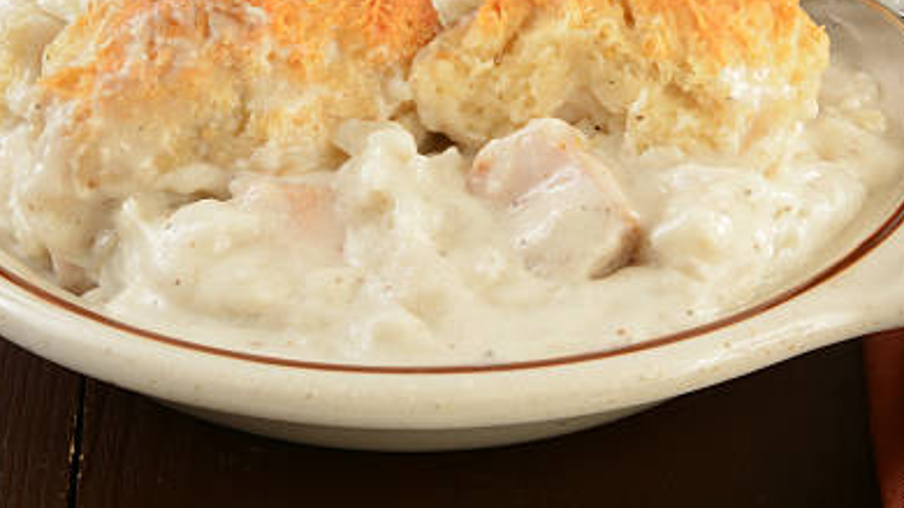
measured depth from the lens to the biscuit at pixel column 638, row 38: 44cm.
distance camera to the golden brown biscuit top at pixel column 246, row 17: 43cm.
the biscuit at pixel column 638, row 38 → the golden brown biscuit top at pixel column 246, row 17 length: 6cm.
